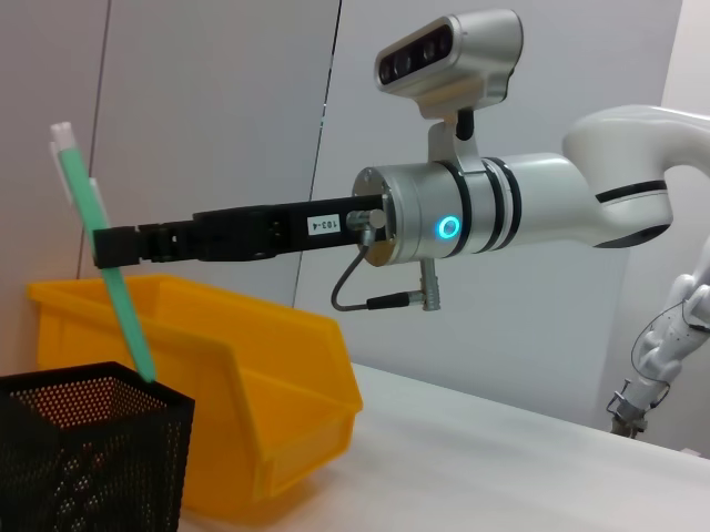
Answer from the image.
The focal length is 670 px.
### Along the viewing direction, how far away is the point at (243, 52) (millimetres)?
686 millimetres

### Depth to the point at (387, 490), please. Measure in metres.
0.527 metres

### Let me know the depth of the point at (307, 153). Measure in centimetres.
86.8 centimetres

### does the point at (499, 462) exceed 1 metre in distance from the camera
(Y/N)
N

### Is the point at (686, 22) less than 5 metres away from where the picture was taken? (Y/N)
Y

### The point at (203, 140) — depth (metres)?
0.652 metres

